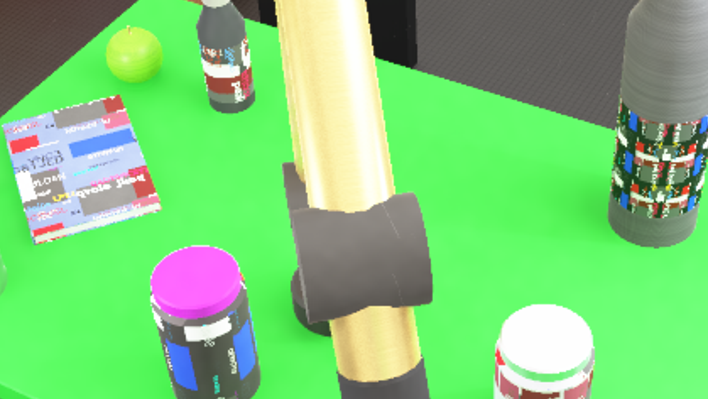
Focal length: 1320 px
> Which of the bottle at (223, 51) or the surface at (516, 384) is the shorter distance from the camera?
The surface at (516, 384).
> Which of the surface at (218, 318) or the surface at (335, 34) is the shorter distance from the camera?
The surface at (335, 34).
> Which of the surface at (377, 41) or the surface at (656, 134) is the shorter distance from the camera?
The surface at (656, 134).
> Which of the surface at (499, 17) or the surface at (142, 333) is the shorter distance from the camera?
The surface at (142, 333).
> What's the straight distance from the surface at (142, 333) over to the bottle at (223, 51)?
1.1 feet.
